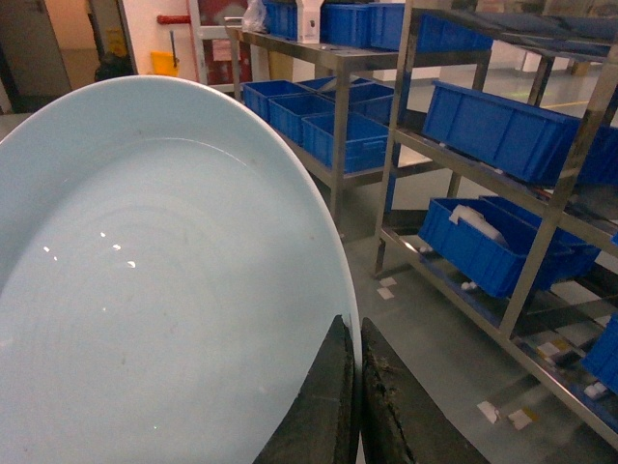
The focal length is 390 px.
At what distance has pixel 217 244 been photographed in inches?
5.00

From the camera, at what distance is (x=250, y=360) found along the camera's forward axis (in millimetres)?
115

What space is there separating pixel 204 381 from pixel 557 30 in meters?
1.254

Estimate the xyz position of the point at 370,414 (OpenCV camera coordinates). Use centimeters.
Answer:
(1.1, 3.5, 7.8)

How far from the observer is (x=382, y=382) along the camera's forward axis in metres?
0.074

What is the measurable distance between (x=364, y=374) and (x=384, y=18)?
1907 millimetres

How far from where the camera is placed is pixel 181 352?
0.123 m

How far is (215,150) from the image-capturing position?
0.129 meters

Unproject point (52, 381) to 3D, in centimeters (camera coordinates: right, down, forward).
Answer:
(-9.2, 4.9, 13.5)

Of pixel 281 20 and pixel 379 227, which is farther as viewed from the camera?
pixel 281 20

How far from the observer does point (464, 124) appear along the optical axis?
1.183 m

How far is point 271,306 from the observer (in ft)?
0.384

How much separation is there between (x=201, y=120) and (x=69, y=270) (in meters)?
0.079

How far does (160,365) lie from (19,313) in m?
0.066

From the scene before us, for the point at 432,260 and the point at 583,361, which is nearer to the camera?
the point at 583,361

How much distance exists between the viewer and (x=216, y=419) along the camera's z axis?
0.112 m

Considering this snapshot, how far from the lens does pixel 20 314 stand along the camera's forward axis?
0.146 metres

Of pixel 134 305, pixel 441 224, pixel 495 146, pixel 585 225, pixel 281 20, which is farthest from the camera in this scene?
pixel 281 20

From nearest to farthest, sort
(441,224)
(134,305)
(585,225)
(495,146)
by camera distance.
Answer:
1. (134,305)
2. (585,225)
3. (495,146)
4. (441,224)

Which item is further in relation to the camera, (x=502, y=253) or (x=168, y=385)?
(x=502, y=253)

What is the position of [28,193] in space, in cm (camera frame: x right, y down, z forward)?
(-10.7, -1.8, 14.5)

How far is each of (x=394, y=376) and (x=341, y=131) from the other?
161.0 centimetres

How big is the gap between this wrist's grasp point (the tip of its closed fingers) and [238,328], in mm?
37

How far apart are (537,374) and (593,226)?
444 millimetres

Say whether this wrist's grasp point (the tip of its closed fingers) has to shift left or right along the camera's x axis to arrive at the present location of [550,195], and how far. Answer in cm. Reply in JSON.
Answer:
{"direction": "right", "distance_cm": 55.1}

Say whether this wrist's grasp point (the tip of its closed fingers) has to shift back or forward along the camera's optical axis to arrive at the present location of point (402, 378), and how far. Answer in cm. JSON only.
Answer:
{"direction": "back", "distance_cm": 2.5}

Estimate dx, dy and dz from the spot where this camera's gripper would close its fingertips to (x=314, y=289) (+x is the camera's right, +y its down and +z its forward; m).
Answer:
(-0.009, -0.010, 0.000)
